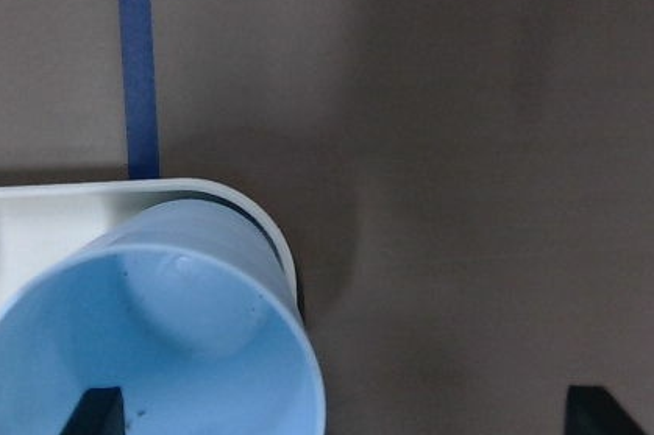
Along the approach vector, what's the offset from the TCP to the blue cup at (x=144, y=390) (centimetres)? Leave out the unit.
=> 5.3
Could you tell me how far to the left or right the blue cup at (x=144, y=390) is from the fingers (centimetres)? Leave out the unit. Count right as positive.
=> -5.8
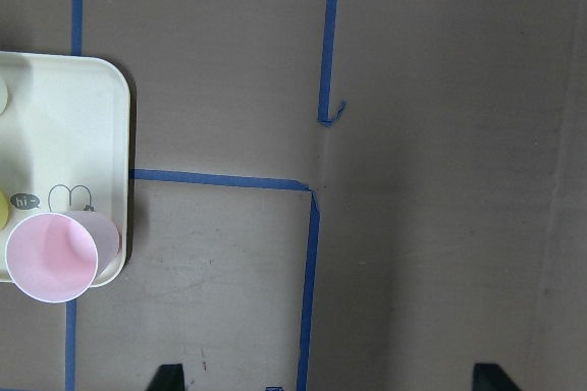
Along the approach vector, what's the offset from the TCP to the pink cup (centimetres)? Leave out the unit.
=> 28.0
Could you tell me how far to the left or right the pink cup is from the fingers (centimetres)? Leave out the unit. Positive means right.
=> -24.1
